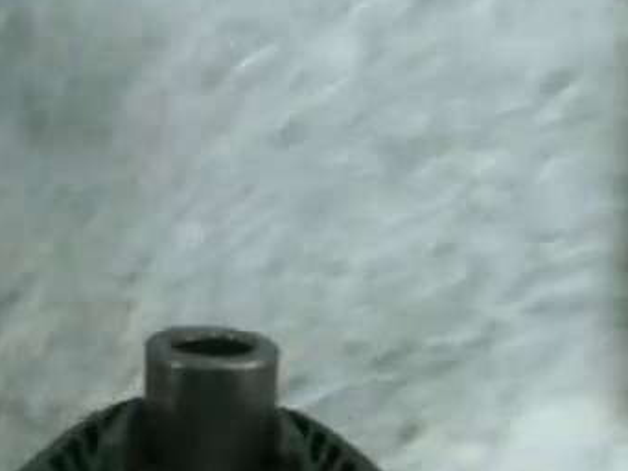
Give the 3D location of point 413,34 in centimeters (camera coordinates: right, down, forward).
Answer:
(2.2, -4.6, 19.4)

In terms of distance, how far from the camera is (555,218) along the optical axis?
19.4 centimetres

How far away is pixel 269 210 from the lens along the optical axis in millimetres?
198

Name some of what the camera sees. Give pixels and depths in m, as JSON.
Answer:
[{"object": "short dark sleeve", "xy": [212, 385], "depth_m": 0.115}]

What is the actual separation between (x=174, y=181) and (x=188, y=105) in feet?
0.060

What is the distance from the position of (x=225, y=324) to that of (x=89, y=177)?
0.049m

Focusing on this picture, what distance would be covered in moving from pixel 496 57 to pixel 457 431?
0.284ft

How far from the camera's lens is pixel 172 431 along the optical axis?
116 millimetres

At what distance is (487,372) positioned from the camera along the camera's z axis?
196mm

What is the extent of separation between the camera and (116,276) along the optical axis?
0.200 metres

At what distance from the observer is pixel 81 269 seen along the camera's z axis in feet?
0.659

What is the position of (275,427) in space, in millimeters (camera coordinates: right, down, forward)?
(-6, 29, 124)

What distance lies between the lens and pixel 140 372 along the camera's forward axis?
0.201 m

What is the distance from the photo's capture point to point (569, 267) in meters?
0.194

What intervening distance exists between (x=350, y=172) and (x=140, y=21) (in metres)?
0.061
